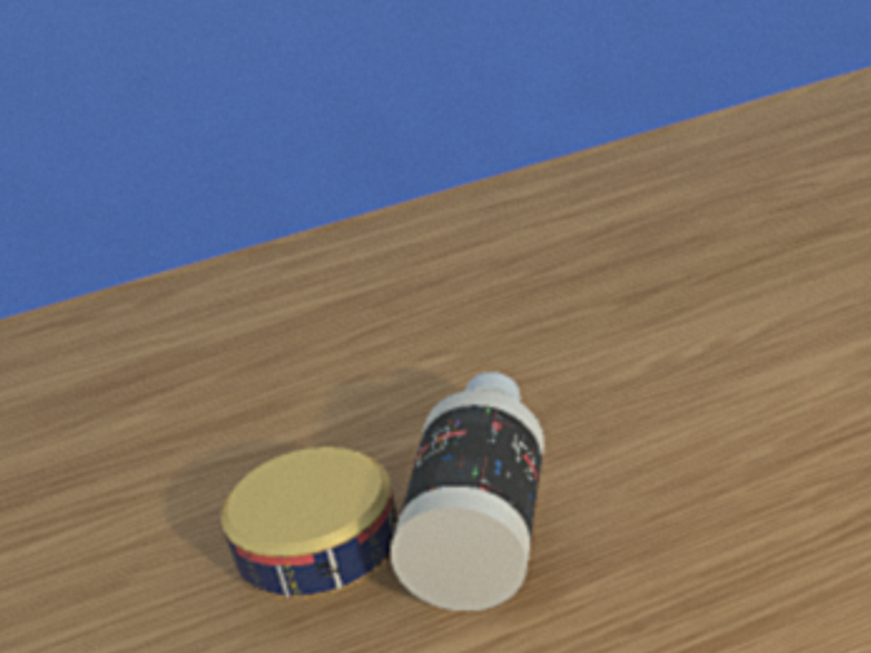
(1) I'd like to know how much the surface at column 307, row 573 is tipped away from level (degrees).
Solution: About 90 degrees.
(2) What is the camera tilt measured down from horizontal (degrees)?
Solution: About 29 degrees.
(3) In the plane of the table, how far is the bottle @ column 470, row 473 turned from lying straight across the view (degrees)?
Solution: About 81 degrees.
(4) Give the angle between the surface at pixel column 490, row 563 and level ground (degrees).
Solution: About 90 degrees.
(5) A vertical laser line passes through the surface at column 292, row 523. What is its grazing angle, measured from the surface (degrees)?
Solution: About 90 degrees.
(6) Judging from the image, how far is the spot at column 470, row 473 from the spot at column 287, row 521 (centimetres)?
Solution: About 9.9 centimetres.
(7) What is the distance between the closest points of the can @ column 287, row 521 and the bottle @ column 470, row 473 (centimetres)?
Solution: About 1.1 centimetres.
